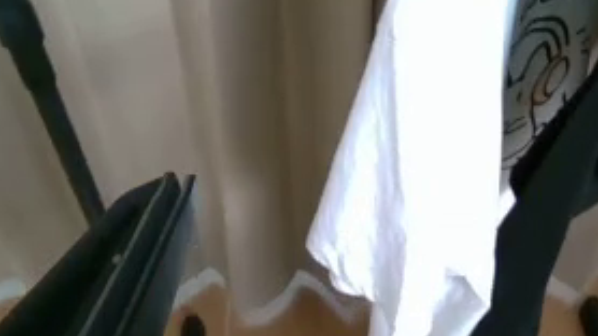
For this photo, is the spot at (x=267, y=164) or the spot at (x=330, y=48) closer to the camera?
The spot at (x=330, y=48)

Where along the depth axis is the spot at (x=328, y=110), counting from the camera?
1050 mm

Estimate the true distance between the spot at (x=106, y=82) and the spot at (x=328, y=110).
306 mm

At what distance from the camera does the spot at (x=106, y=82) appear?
936 mm

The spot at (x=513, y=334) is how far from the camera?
554 mm

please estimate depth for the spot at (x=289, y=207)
1250 mm

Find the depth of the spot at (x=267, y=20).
915 mm

